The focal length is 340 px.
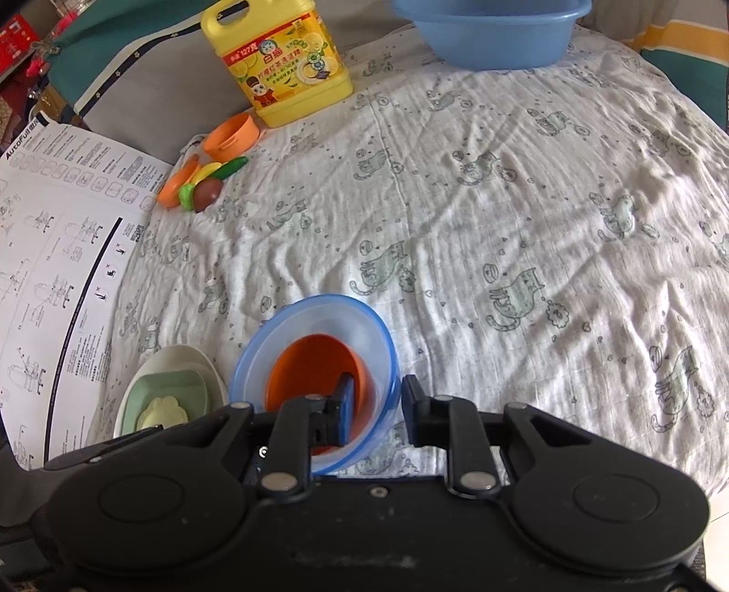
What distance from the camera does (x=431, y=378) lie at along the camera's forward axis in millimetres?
203

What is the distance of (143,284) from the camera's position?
0.40 m

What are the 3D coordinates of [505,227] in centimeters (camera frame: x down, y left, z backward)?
(-5.4, -9.4, -23.3)

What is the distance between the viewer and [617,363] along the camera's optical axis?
16.3 cm

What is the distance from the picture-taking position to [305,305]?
17.9cm

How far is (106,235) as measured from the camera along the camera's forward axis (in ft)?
1.55

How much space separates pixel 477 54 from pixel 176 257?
0.46 metres

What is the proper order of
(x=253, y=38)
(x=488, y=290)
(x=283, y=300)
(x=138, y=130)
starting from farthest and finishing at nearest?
(x=138, y=130), (x=253, y=38), (x=283, y=300), (x=488, y=290)

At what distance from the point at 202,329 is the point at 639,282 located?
36.7 cm

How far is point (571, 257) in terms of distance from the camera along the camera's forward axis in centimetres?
20.4

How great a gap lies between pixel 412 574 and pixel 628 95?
440 millimetres

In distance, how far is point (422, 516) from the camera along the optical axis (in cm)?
4.8

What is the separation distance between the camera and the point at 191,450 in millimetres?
60

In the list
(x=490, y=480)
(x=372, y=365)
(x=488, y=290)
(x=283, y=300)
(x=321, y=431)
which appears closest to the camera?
(x=490, y=480)

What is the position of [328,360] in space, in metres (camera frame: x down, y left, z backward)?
(0.029, 0.024, -0.162)

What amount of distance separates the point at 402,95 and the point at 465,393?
0.36 m

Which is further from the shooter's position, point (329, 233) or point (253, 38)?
point (253, 38)

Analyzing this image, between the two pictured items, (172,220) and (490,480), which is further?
(172,220)

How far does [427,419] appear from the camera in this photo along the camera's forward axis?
0.10m

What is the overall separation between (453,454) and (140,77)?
803 millimetres

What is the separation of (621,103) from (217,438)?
0.43 m

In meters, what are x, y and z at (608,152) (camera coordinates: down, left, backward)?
(-0.133, -0.207, -0.230)

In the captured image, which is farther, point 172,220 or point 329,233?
point 172,220
